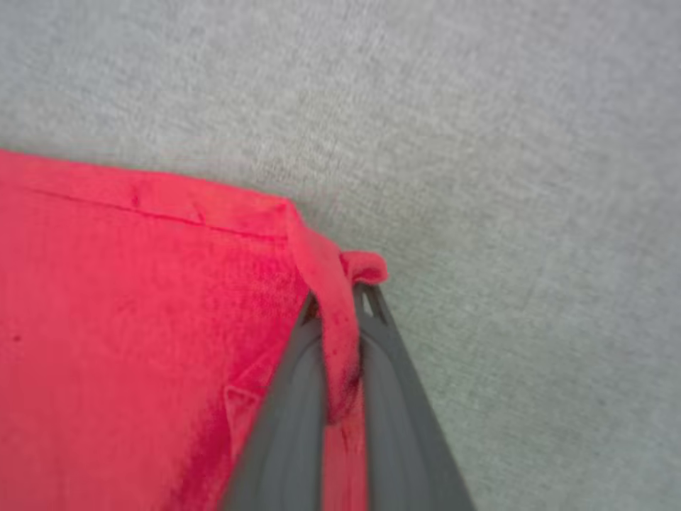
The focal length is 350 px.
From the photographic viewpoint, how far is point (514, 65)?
0.127 meters

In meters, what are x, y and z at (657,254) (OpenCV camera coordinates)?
(0.122, 0.000, 0.129)

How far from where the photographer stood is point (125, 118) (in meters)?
0.126

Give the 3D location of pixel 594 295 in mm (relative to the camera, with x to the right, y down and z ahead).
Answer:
(96, 15, 128)

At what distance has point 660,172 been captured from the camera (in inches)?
5.07

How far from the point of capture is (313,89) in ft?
0.413

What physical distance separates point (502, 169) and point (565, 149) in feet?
0.084

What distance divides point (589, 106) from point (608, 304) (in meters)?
0.076

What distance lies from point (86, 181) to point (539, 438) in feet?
0.638

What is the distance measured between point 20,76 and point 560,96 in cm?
20.6

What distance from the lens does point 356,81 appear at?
126 mm

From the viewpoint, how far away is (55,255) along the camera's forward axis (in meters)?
0.126

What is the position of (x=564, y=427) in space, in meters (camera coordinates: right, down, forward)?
(0.086, 0.066, 0.131)

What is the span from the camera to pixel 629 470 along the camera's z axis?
0.132 metres

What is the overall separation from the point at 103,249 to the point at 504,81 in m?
0.161

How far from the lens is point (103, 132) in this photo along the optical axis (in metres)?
0.126

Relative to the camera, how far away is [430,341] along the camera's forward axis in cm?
12.8

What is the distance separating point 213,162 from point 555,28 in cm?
14.0
